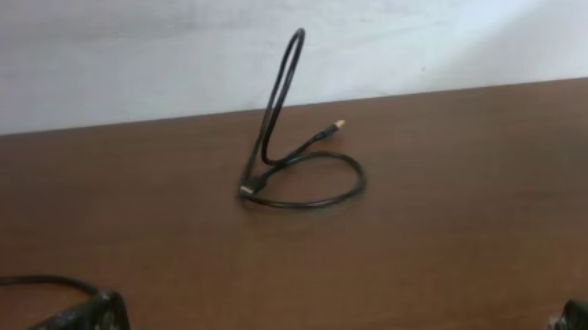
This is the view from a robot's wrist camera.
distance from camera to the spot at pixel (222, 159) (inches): 20.5
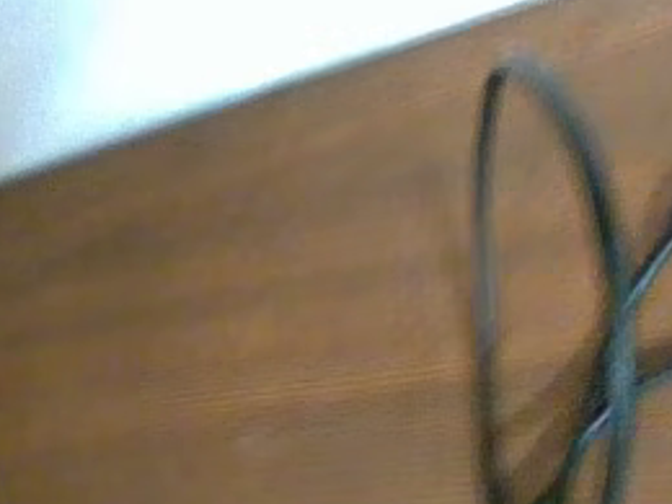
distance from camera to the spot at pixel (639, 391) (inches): 11.8
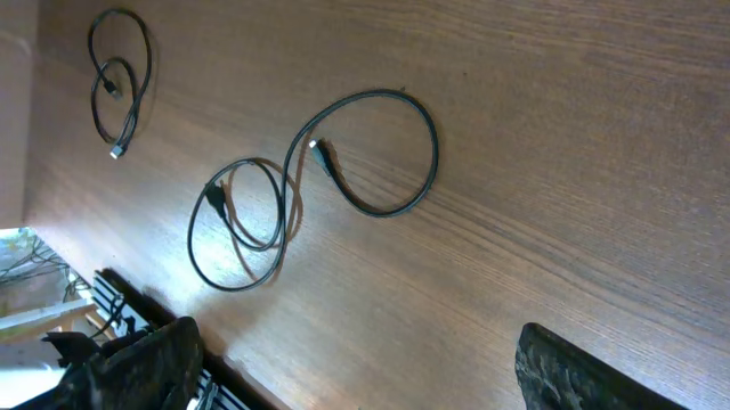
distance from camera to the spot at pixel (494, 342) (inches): 13.4
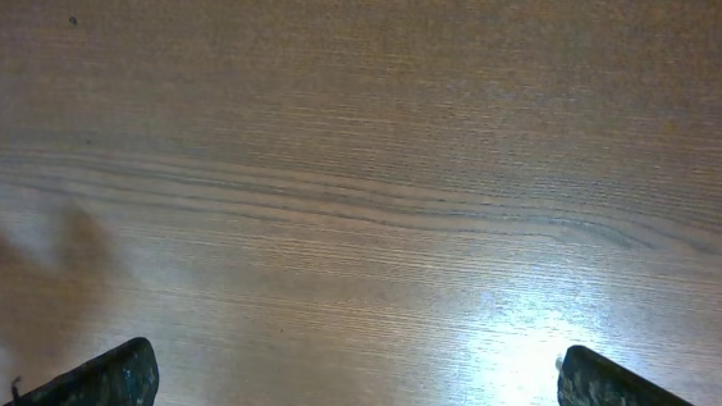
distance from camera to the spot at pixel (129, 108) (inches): 10.8
